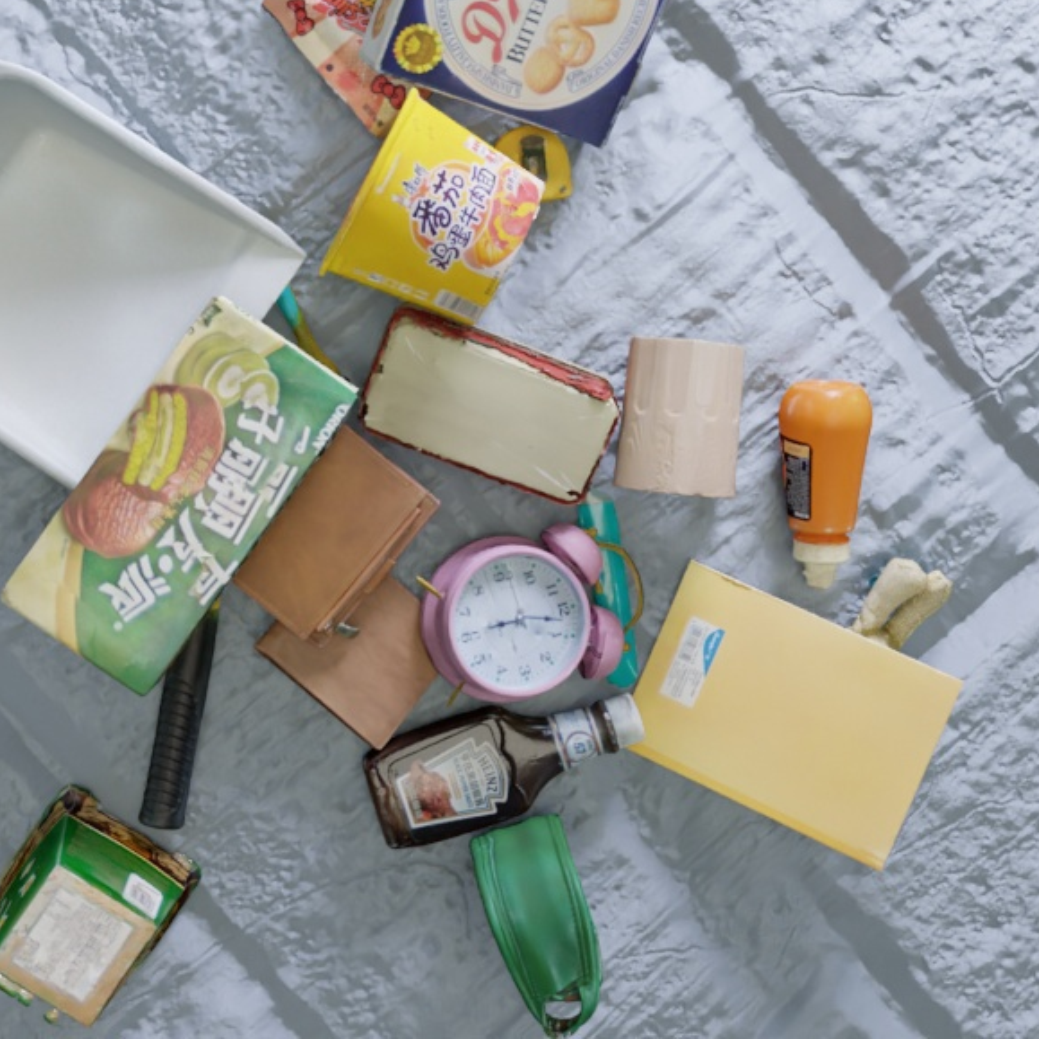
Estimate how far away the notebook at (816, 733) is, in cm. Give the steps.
Edges: (651, 653), (925, 774)
Actual size: about 21.1 cm
Size in the image = sqrt((925 - 651)^2 + (774 - 653)^2) = 300 px
Focal length: about 1650 px
Distance from the camera = focal length * actual size / size in the image = 1650 * 21.1 / 300 = 116.0 cm
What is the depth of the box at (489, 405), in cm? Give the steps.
Edges: (373, 361), (607, 450)
Actual size: about 17.1 cm
Size in the image = sqrt((607 - 373)^2 + (450 - 361)^2) = 250 px
Distance from the camera = focal length * actual size / size in the image = 1650 * 17.1 / 250 = 112.9 cm
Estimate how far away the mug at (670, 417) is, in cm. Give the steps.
Edges: (680, 338), (680, 495)
Actual size: about 10.9 cm
Size in the image = 495 - 338 = 157 px
Distance from the camera = focal length * actual size / size in the image = 1650 * 10.9 / 157 = 114.6 cm
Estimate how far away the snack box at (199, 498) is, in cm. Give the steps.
Edges: (287, 341), (70, 650)
Actual size: about 24.3 cm
Size in the image = sqrt((287 - 70)^2 + (650 - 341)^2) = 378 px
Distance from the camera = focal length * actual size / size in the image = 1650 * 24.3 / 378 = 106.1 cm
